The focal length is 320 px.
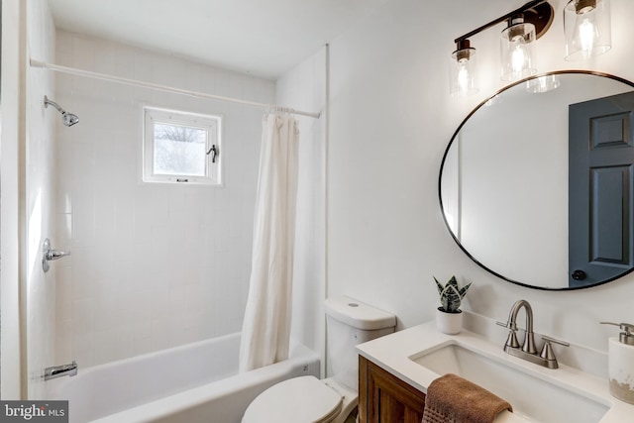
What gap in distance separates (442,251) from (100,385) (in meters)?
2.22

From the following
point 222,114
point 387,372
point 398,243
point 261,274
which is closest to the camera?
point 387,372

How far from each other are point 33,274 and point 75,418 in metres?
1.20

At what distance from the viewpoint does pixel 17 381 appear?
37.4 inches

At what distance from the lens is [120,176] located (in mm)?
2115

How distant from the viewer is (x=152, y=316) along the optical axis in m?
2.26

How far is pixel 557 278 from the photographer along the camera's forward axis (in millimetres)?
1043

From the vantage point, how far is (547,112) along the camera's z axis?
42.0 inches

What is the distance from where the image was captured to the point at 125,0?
1.66 meters

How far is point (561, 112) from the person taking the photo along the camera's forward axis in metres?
1.04

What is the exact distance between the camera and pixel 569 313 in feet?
3.35

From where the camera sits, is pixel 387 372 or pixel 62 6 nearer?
pixel 387 372

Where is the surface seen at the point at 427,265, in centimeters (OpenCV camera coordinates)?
(51, 25, 146)

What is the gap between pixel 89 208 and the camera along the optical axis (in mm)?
2018

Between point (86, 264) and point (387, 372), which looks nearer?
point (387, 372)

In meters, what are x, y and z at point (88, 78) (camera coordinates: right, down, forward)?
(-1.45, -0.84, 2.00)

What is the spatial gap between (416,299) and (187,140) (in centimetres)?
199

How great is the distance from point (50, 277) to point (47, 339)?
1.09 ft

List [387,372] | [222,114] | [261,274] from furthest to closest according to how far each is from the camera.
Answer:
[222,114] → [261,274] → [387,372]

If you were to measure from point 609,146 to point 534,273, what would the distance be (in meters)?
0.45

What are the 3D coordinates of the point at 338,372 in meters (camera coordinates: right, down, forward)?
(0.12, 0.88, 1.72)

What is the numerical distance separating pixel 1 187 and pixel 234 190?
1.80 m

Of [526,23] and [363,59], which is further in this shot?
[363,59]
